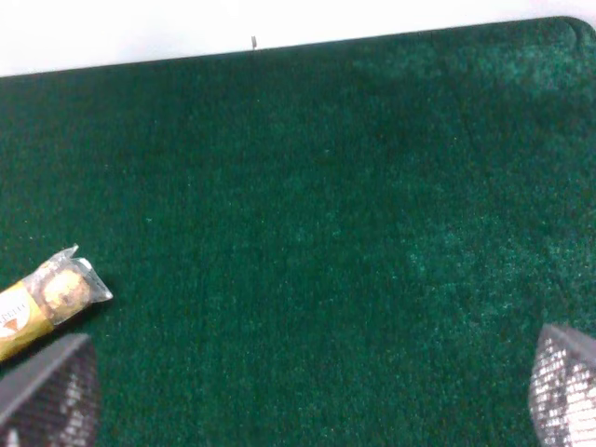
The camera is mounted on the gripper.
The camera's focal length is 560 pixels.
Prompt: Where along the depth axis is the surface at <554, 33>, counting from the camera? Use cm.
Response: 61.9 centimeters

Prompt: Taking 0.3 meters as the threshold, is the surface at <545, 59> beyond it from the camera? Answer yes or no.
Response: Yes

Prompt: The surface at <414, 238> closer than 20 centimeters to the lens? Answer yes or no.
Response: No

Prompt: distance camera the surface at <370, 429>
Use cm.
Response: 36.4 centimeters

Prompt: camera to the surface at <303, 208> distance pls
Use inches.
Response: 19.4 inches

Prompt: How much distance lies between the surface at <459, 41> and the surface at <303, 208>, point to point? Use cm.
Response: 29.0 centimeters

